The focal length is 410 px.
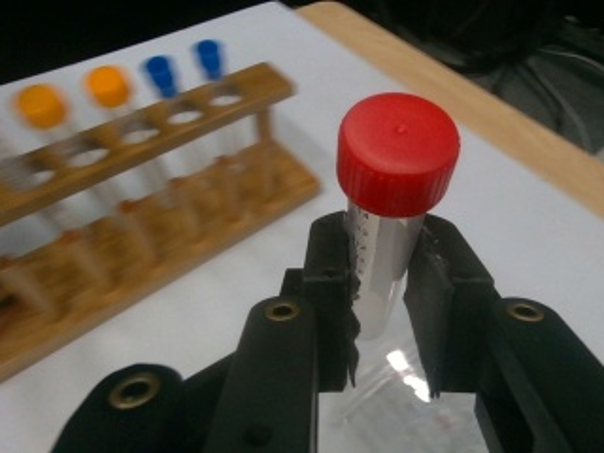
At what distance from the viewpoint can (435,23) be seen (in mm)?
1408

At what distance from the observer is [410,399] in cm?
23.5

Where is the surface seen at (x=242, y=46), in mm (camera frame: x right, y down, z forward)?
(-66, -202, 467)

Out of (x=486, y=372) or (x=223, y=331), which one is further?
(x=223, y=331)

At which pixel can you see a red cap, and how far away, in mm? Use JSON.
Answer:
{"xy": [397, 157], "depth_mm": 53}

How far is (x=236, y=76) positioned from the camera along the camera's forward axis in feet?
0.940

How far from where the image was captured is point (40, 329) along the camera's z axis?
252 millimetres

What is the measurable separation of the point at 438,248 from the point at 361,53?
473 mm

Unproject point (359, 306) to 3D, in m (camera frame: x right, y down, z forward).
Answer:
(0.014, 0.019, 0.097)

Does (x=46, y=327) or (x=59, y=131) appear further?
(x=46, y=327)

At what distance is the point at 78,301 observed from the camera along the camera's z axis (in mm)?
263

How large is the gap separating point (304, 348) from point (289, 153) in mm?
291

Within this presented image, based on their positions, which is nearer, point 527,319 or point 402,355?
point 527,319

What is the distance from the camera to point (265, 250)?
0.995 ft

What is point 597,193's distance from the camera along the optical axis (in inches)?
14.30

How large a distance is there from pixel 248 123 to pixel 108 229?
15.9 cm

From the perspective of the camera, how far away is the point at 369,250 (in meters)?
0.076

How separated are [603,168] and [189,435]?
0.460 m
